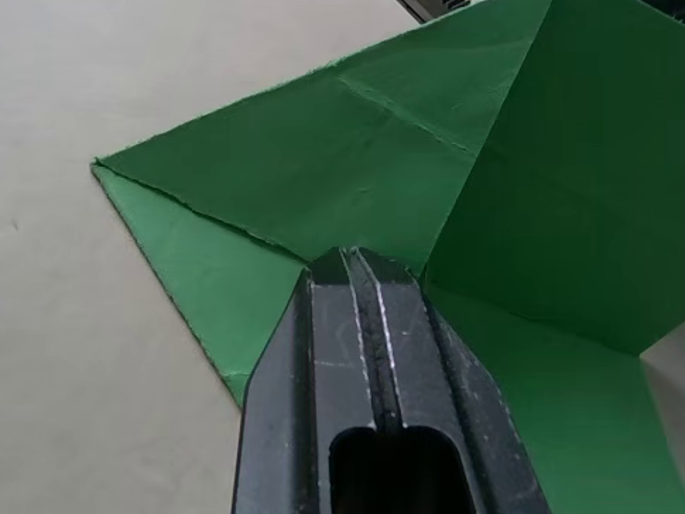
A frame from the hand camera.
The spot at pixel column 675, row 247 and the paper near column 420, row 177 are 5.5 cm apart.
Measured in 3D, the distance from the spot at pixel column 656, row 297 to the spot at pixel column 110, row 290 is 11.5 cm.
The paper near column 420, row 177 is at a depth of 11.0 cm.
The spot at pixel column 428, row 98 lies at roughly 10.4 cm from the camera.
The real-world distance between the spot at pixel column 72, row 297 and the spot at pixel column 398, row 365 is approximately 6.7 cm.
